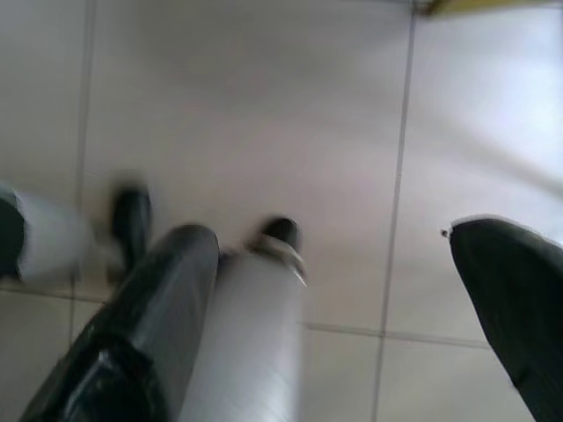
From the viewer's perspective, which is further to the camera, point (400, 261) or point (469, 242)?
point (400, 261)

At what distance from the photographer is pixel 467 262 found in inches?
3.61

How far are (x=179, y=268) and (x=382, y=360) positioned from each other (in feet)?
2.013

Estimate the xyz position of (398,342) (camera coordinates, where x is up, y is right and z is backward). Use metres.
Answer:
(-0.229, 0.198, -0.595)

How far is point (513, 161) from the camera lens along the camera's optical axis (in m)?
0.556

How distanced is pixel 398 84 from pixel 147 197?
1.413ft

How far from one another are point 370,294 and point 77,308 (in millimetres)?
477

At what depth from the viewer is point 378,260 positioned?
59.0 cm

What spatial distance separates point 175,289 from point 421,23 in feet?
1.984

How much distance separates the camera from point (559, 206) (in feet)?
1.858

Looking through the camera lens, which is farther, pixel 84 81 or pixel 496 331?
pixel 84 81

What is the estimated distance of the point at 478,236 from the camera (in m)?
0.086

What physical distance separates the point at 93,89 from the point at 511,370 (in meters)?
0.642

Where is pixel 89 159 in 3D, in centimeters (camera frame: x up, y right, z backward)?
(7.5, -30.8, -57.0)

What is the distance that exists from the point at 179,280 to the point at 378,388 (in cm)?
64.0

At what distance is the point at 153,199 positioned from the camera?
1.900 feet

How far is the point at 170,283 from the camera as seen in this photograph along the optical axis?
2.66 inches

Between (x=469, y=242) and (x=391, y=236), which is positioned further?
(x=391, y=236)

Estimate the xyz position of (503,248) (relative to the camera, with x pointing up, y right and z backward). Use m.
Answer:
(-0.009, 0.049, -0.077)

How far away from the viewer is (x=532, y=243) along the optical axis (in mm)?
73

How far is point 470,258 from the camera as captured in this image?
0.090m
